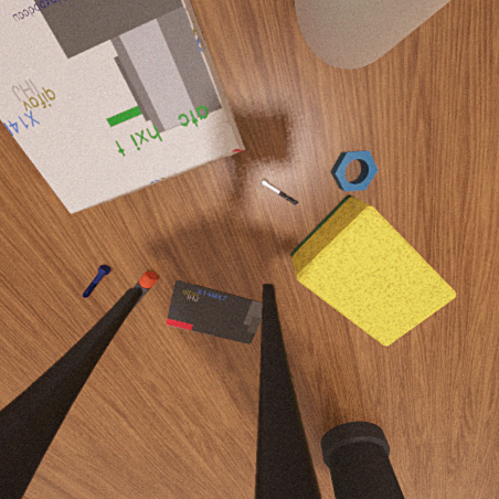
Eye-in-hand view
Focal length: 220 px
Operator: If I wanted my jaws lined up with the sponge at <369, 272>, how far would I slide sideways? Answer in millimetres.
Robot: 99 millimetres to the right
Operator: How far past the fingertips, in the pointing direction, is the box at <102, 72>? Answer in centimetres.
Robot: approximately 5.8 centimetres
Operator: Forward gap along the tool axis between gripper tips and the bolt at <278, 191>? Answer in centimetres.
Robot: approximately 8.4 centimetres
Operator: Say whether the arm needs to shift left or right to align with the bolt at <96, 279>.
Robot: left
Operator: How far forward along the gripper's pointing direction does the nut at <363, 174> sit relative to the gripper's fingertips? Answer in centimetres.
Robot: approximately 8.4 centimetres
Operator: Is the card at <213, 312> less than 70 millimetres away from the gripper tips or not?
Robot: no
